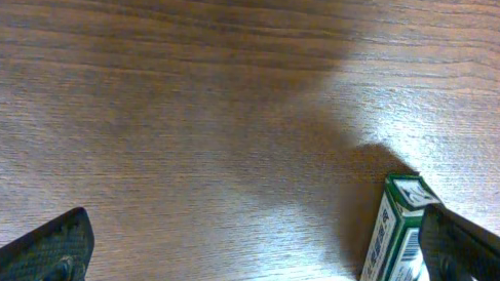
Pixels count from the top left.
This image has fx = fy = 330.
23 mm forward along the gripper axis — would that still leave it short of the slim green-and-white box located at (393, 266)? True or false? Answer: True
How far sideways must you move the gripper to be aligned with the slim green-and-white box? Roughly is fine. Answer: Right 77 mm
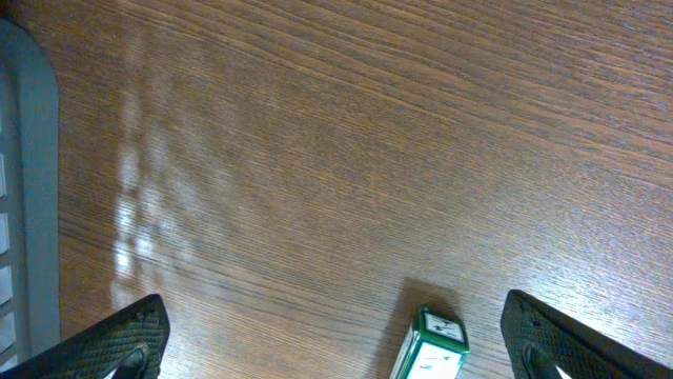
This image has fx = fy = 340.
30 mm forward along the gripper axis — would that still leave it short of the green box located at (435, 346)? True or false? Answer: True
How far sideways must you move the gripper to be aligned with the green box? Roughly is fine. Answer: Right 60 mm
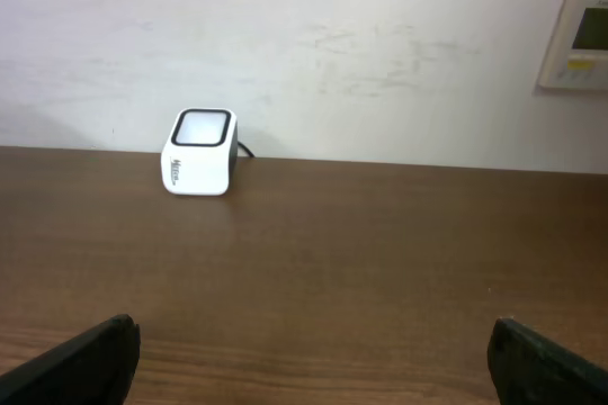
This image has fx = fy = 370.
600 mm forward along the gripper axis — would that still leave it short of the white scanner? True or false? Answer: False
How far sideways must you move the gripper to be aligned with the white scanner? Roughly is fine. Answer: Left 152 mm
